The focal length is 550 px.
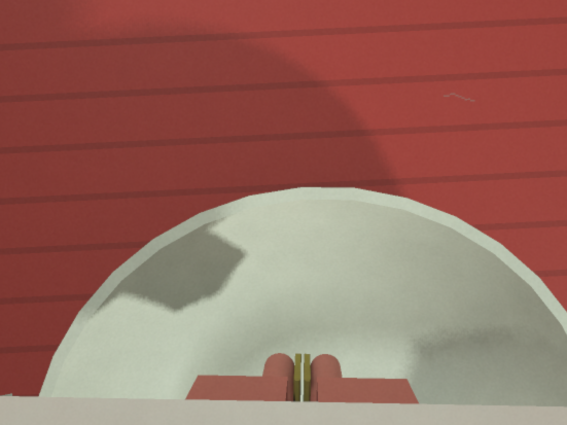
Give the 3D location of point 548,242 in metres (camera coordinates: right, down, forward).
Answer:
(0.085, 0.010, 0.172)

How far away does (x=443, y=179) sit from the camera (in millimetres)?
172

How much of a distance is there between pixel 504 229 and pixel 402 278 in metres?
0.04

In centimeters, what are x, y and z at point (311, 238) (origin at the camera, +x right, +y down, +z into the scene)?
(0.8, 0.7, 15.4)

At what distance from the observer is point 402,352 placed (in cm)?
17.1

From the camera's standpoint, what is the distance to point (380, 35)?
0.17m

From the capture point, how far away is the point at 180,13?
17.1cm

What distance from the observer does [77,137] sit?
174 mm

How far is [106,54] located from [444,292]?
125mm

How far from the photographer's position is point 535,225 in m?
0.17

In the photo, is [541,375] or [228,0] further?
[228,0]

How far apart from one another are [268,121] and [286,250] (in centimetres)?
4.2

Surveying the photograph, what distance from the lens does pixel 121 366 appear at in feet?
0.51

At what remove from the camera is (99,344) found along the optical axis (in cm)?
14.7

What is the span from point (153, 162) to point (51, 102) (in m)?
0.04

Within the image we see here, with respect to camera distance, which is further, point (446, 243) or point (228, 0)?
point (228, 0)

